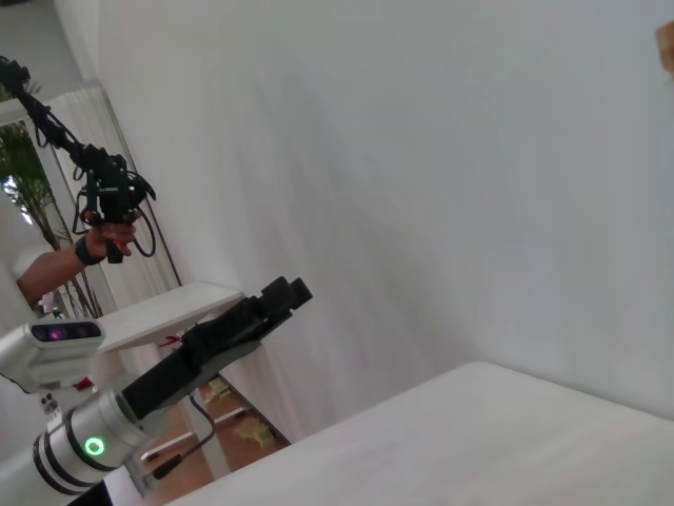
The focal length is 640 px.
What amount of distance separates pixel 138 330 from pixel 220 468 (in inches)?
26.65

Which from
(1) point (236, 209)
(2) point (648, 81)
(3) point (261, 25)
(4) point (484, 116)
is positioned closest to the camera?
(2) point (648, 81)

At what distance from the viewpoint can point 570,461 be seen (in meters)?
0.610

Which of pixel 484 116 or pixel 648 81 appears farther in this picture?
pixel 484 116

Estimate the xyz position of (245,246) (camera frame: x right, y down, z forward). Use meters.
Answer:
(-0.273, -0.023, 1.773)

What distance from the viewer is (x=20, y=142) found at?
3.490m

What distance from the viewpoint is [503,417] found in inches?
28.66

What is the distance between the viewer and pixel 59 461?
43.1 centimetres

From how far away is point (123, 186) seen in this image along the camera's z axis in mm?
1064

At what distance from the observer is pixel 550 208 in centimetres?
67.7

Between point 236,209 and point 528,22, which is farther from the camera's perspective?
point 236,209

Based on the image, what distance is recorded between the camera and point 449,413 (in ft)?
2.551

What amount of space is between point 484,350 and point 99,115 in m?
2.844

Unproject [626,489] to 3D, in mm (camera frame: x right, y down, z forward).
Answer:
(240, 200, 547)

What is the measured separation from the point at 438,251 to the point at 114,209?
21.68 inches

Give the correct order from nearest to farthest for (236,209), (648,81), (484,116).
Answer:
(648,81) < (484,116) < (236,209)

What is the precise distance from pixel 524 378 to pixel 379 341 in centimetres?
41.4

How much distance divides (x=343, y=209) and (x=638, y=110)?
638mm

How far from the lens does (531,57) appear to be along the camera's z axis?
2.061 feet

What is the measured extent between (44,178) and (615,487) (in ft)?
11.653

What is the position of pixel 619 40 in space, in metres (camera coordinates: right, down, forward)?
(0.230, -0.178, 0.536)

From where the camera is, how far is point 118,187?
1.059 m

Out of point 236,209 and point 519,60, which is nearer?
point 519,60
